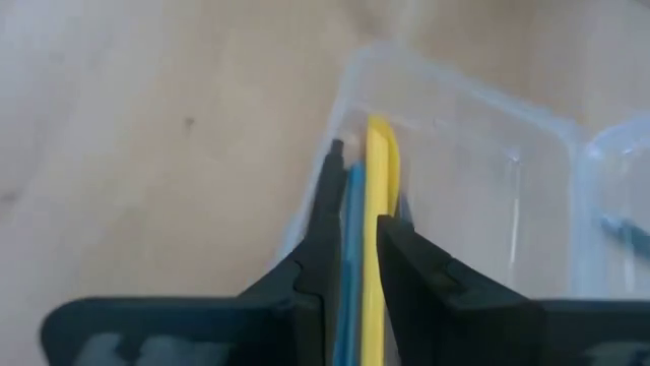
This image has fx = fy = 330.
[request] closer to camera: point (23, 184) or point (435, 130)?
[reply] point (23, 184)
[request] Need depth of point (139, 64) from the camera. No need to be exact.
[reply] 160 mm
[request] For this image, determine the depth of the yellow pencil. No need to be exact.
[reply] 165 mm
